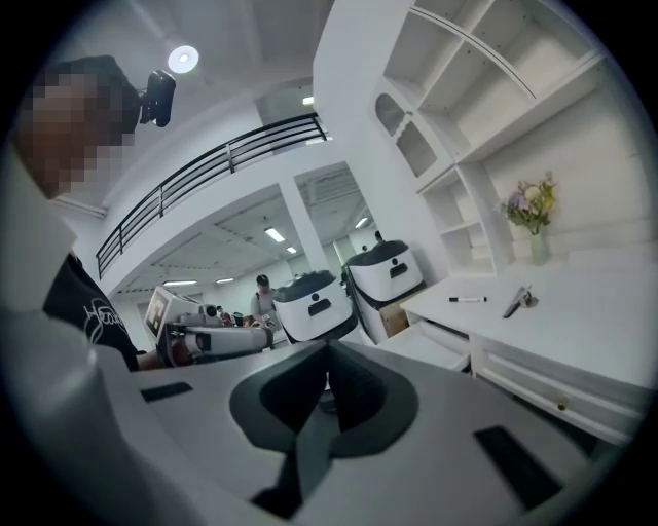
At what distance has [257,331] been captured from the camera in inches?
6.40

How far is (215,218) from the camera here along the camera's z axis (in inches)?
72.65

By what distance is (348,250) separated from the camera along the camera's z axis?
5.019 m

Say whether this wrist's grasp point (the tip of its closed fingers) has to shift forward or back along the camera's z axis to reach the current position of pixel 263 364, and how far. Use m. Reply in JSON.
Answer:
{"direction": "back", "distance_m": 0.035}

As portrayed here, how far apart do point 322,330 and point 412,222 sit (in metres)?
1.160

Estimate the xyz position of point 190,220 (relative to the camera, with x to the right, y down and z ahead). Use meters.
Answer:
(-1.938, -0.615, 1.650)

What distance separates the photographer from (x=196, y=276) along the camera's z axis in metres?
3.992

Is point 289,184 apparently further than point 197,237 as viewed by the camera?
No

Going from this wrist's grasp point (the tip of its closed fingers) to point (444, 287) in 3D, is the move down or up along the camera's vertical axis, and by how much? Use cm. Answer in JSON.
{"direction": "down", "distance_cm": 5.7}

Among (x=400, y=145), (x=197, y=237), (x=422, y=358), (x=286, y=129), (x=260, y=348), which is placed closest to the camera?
(x=260, y=348)

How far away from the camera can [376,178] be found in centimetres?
146.5

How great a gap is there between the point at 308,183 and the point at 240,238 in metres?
2.003

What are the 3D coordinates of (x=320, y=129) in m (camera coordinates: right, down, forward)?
(-0.189, -2.284, 2.119)

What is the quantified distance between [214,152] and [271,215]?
1.583 metres

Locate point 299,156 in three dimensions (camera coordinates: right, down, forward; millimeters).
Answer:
(-437, -1493, 1851)

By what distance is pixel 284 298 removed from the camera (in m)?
1.016

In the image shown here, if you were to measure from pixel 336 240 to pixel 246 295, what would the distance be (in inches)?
148.37

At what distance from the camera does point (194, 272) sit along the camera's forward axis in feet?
12.071

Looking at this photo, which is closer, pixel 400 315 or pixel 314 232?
pixel 400 315

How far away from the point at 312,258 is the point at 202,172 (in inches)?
93.76

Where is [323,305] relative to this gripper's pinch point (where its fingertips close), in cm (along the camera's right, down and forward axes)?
(-4.9, 23.2, 94.9)

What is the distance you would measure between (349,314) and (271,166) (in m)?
2.048

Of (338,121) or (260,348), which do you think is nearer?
(260,348)

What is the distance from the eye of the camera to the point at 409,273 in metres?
1.138

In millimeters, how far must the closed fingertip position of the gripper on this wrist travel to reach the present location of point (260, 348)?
100

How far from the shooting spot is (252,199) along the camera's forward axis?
1907mm

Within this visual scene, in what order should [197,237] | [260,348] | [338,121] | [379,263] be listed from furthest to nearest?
[197,237], [338,121], [379,263], [260,348]
